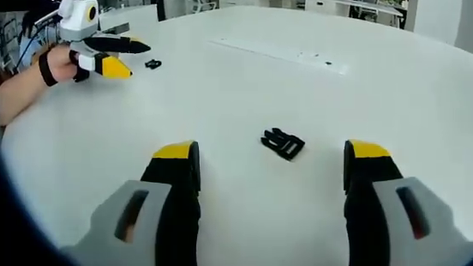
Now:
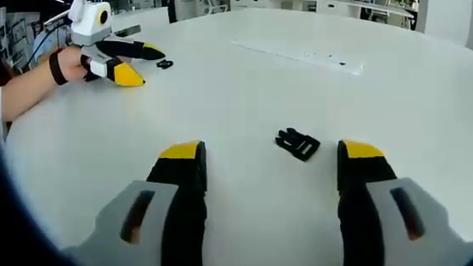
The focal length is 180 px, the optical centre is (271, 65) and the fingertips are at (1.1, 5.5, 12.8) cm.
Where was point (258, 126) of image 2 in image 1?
[244, 126]
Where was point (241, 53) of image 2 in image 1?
[229, 52]
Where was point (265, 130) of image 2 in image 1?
[250, 131]
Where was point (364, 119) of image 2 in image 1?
[350, 119]
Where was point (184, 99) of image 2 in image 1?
[174, 98]
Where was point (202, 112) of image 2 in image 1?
[192, 112]
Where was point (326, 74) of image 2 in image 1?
[313, 73]
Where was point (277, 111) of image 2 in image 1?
[263, 112]
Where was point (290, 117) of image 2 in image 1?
[275, 118]
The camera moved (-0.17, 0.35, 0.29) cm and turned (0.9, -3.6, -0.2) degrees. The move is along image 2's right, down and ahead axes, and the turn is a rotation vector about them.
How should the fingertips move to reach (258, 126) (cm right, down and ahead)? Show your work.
In image 1: (244, 126)
Lens distortion: small
With the camera's turn undone = (244, 126) rotated by (-0.9, 3.6, 0.2) degrees = (255, 129)
Disparity in x = 255 − 258 = -3 px, too small to triangulate
Estimated depth ≈ 15.1 cm
Right of the camera ≈ -1.1 cm
Down from the camera ≈ 5.3 cm
Offset = (right, down, depth) − fingertips = (-1.1, 5.3, 15.1) − (1.1, 5.5, 12.8) = (-2.2, -0.2, 2.3) cm
Between the fingers? no
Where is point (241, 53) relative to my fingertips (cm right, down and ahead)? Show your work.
In image 1: (229, 52)
Lens distortion: small
With the camera's turn undone = (229, 52) rotated by (-0.9, 3.6, 0.2) degrees = (241, 55)
Disparity in y = 55 − 53 = 2 px, too small to triangulate
Estimated depth ≈ 31.9 cm
Right of the camera = (x − centre x) × depth ÷ focal length = (241 − 271) × 31.9 ÷ 180 = -5.3 cm
Down from the camera = (y − centre y) × depth ÷ focal length = (53 − 65) × 31.9 ÷ 180 = -2.1 cm
Offset = (right, down, depth) − fingertips = (-5.3, -2.1, 31.9) − (1.1, 5.5, 12.8) = (-6.4, -7.6, 19.1) cm
Between the fingers? no
